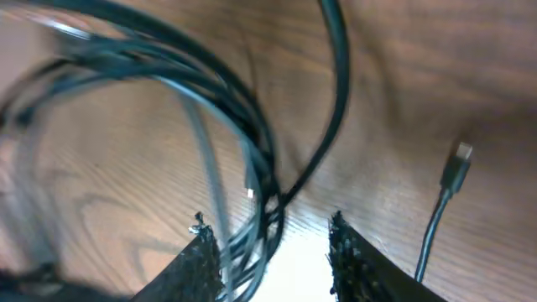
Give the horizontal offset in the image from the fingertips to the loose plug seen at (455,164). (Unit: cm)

Roughly 11.6 cm to the right.

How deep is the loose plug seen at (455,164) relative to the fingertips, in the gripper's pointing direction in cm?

Approximately 7.7 cm.

